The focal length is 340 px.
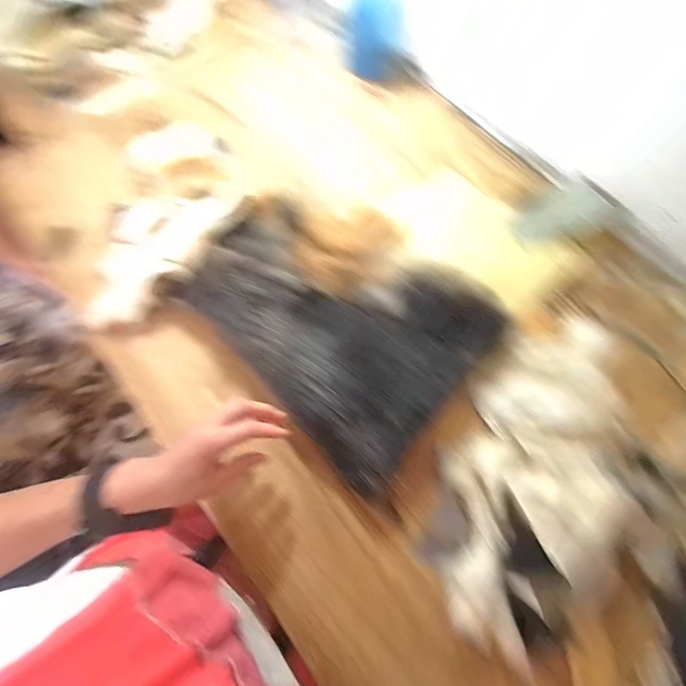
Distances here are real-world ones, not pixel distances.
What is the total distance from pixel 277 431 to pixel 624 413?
0.457 metres

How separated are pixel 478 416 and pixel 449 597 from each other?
217 mm

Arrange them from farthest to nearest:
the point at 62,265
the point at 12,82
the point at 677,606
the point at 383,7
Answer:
the point at 12,82, the point at 383,7, the point at 62,265, the point at 677,606

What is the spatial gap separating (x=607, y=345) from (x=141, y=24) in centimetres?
123.4

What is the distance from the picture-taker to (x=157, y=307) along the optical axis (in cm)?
50.7

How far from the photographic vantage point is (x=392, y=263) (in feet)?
1.654

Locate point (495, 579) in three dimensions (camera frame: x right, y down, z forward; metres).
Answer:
(0.175, 0.272, 0.391)

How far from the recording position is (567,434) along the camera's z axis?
43.3cm

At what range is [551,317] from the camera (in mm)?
512

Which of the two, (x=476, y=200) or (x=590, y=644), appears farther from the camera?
(x=476, y=200)

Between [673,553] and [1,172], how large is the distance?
1122mm

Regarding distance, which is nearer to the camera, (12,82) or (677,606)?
(677,606)

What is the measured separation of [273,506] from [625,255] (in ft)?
2.151

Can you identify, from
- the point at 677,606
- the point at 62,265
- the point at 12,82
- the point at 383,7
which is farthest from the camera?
the point at 12,82

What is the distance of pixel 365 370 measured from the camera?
1.472 ft

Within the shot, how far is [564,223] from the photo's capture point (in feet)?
1.867

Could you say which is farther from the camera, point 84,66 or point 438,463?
point 84,66

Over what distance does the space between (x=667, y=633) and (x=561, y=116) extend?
0.930 m

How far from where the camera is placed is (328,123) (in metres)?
0.569

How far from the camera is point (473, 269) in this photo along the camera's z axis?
512mm

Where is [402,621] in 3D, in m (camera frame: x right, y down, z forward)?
(0.069, 0.324, 0.395)

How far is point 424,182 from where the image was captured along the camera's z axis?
583 millimetres

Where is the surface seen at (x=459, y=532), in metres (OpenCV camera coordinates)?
(0.144, 0.234, 0.419)
